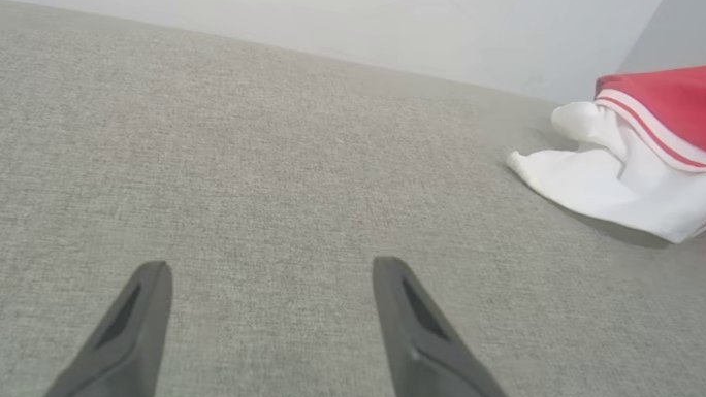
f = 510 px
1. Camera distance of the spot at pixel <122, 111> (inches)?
9.8 in or so.
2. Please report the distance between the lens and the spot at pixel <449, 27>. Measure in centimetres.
It's roughly 64.9 cm from the lens.
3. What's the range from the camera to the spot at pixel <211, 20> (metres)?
0.572 m from the camera.
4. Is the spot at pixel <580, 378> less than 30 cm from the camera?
Yes.
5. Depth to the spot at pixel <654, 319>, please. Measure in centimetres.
Estimated at 24.8 cm.
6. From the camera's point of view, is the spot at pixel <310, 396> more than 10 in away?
No.
